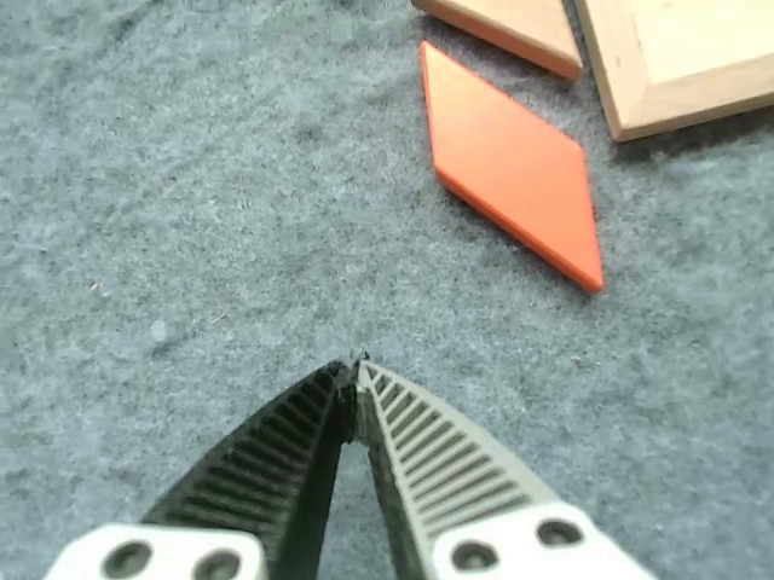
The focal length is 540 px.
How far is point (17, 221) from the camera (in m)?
0.163
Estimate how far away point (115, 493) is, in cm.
14.8
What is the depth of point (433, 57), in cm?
13.7
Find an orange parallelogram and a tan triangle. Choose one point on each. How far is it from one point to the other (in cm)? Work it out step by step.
Orange parallelogram: at (514, 163), depth ≈ 13.0 cm
Tan triangle: at (508, 24), depth ≈ 13.4 cm
Difference in the image plane ≈ 3.5 cm
Depth difference = 13.4 - 13.0 = 0.4 cm
Total distance = √(difference in the image plane² + depth difference²) = √(3.5² + 0.4²) = 3.5 cm
